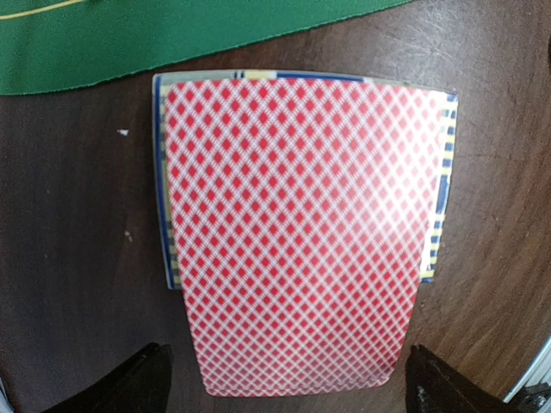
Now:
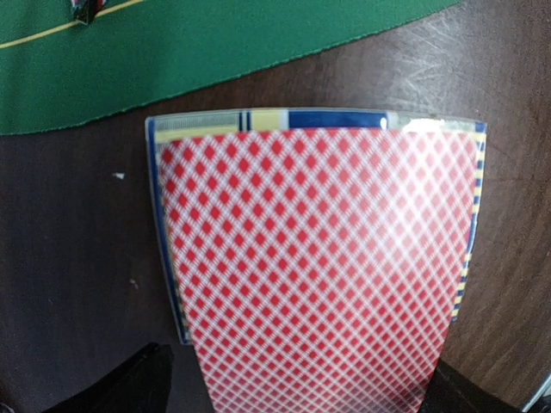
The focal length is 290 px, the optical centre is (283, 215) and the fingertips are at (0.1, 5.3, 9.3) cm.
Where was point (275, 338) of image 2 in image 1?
[256, 289]
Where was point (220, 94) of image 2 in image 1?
[220, 62]
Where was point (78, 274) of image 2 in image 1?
[76, 227]
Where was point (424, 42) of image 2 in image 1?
[405, 25]
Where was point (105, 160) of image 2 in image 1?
[111, 118]
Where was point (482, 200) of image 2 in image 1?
[457, 170]
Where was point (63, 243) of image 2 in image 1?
[64, 197]
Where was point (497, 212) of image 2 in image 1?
[474, 185]
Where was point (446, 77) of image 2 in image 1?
[425, 56]
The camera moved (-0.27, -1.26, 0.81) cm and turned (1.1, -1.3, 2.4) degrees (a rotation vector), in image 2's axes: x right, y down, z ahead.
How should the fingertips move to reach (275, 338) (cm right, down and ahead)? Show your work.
In image 1: (256, 289)
Lens distortion: too large to triangulate
Depth ≈ 6.0 cm
Right of the camera ≈ -0.2 cm
Down from the camera ≈ 2.7 cm
From the fingertips = (right, down, depth) - fingertips = (-0.2, 2.7, 6.0) - (0.1, 5.3, 9.3) = (-0.3, -2.6, -3.3) cm
Between the fingers? no
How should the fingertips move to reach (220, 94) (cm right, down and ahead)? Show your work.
In image 1: (220, 62)
Lens distortion: too large to triangulate
Depth ≈ 7.8 cm
Right of the camera ≈ -1.8 cm
Down from the camera ≈ -3.5 cm
From the fingertips = (right, down, depth) - fingertips = (-1.8, -3.5, 7.8) - (0.1, 5.3, 9.3) = (-1.9, -8.8, -1.5) cm
Between the fingers? no
